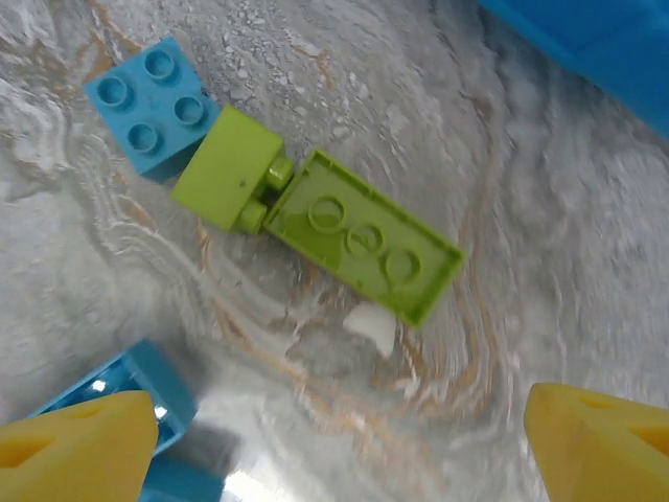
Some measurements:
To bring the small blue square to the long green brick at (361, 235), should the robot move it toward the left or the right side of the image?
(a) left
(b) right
b
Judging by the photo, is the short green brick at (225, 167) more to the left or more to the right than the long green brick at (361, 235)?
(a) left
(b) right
a
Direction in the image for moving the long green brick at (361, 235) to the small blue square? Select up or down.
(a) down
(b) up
b
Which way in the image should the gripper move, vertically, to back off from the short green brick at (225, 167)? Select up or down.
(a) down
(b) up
a
